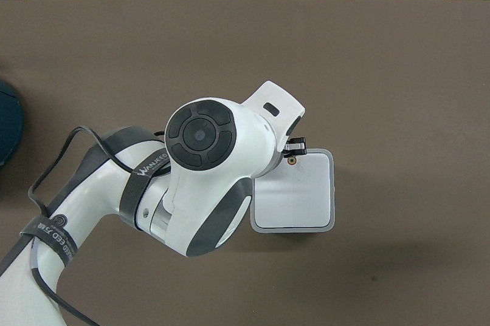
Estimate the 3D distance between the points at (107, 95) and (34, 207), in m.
0.273
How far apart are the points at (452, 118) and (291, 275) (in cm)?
46.9
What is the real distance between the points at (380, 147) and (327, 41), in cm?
25.2
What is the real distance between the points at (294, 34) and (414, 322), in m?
0.640
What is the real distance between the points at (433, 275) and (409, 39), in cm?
49.6
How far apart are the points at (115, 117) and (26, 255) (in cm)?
54.3
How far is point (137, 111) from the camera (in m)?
0.876
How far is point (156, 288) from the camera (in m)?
0.836
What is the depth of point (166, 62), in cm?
88.5
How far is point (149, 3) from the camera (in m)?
0.894
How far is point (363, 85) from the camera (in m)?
0.880
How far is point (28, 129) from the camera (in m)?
0.868
